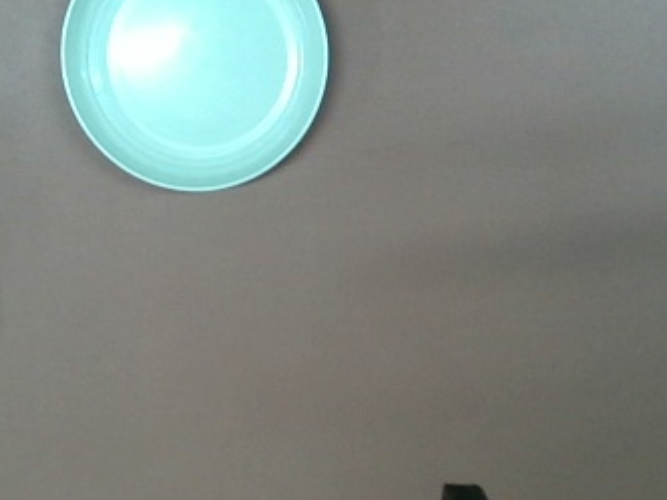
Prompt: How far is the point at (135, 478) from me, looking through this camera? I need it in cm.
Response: 66.5 cm

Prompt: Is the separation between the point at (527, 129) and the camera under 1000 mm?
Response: yes

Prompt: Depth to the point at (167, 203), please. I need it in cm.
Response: 61.3 cm

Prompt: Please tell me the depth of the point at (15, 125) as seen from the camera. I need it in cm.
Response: 59.0 cm

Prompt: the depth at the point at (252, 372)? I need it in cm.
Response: 65.0 cm

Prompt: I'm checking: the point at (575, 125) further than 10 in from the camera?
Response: yes

